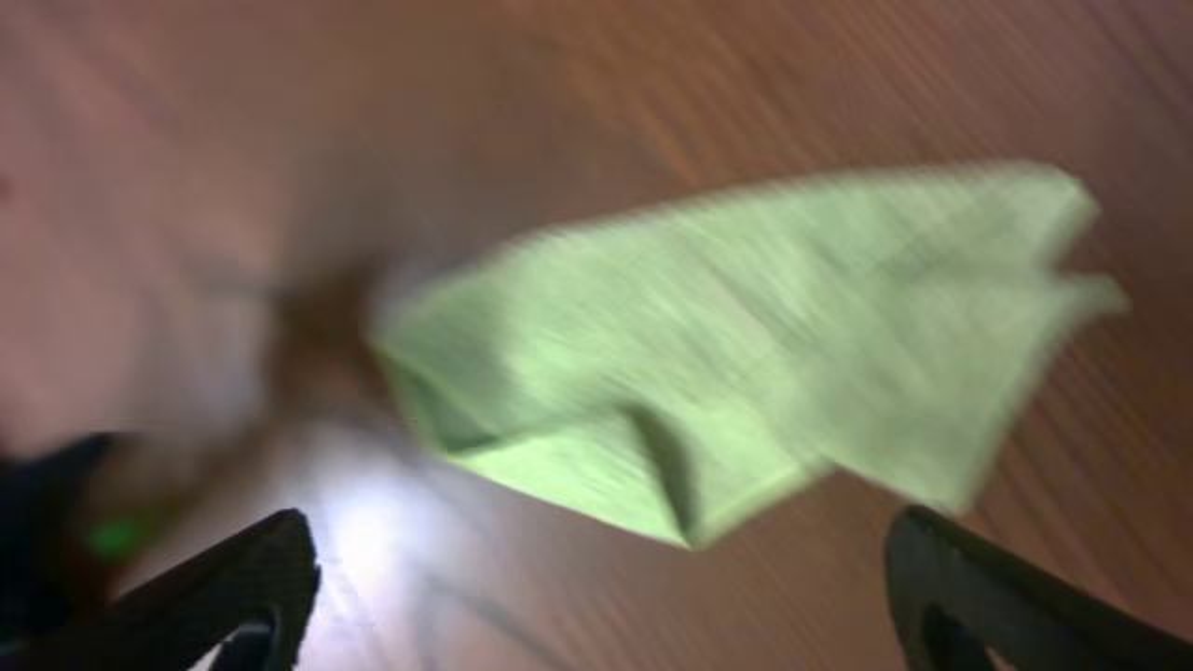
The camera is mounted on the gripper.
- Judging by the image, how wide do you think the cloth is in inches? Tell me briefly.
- 5.9 inches
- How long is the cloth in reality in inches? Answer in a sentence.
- I'd put the cloth at 13.0 inches.
